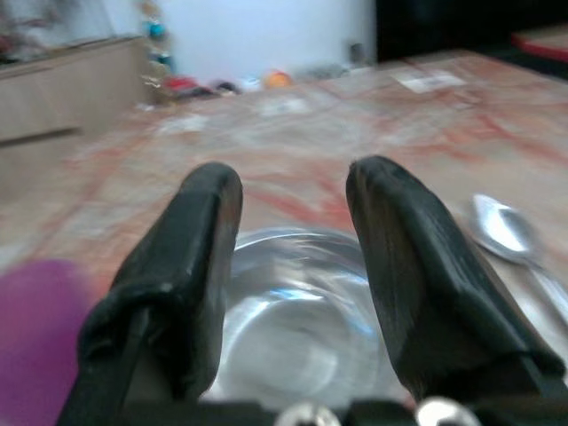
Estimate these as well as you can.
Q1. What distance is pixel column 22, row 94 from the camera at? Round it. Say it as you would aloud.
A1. Eighty-three centimetres

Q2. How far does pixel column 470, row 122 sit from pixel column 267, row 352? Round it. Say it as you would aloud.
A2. Forty-four centimetres

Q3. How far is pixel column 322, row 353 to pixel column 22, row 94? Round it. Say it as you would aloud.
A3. Ninety-six centimetres

